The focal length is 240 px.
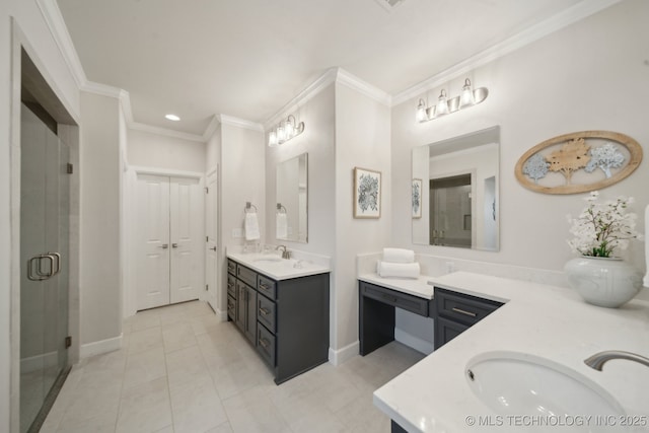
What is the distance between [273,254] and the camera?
3197mm

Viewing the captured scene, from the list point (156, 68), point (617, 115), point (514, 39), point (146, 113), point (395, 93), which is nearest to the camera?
point (617, 115)

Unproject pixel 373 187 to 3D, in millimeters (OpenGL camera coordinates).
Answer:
(503, 301, -2488)

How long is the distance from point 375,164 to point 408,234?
2.63 feet

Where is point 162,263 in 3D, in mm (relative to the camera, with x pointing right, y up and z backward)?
(-2414, -696, -3629)

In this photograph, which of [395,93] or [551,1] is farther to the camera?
[395,93]

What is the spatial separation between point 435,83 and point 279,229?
7.53 ft

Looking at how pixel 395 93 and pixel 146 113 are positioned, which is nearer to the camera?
pixel 395 93

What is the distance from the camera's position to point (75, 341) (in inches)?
87.5

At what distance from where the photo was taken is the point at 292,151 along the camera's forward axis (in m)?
2.86

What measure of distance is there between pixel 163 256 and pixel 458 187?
3.98m

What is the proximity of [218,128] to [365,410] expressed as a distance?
3459 millimetres

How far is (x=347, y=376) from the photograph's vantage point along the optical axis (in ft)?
6.66

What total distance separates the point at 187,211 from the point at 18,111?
2739mm

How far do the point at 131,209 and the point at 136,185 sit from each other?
35 centimetres

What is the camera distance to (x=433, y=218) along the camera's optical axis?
2332mm

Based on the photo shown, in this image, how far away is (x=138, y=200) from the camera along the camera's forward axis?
11.4 feet

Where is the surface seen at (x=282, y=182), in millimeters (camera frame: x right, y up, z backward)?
(-528, 433, -3051)

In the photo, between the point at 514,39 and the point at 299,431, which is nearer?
the point at 299,431

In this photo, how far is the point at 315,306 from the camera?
85.7 inches

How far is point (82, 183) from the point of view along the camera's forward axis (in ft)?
7.68

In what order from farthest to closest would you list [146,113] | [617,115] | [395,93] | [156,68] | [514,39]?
1. [146,113]
2. [395,93]
3. [156,68]
4. [514,39]
5. [617,115]

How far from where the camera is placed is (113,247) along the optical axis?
2482mm
